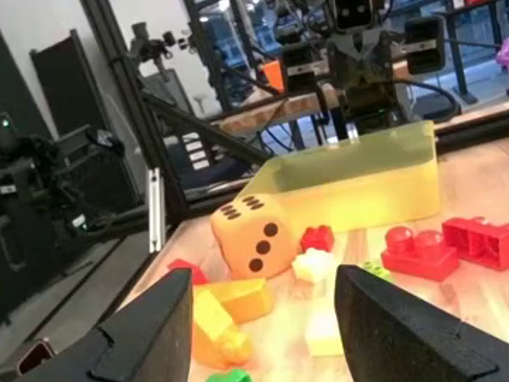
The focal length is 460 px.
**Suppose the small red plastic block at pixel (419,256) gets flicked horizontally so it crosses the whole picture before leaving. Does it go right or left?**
Left.

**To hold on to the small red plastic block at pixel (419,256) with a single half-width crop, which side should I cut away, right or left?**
Left.

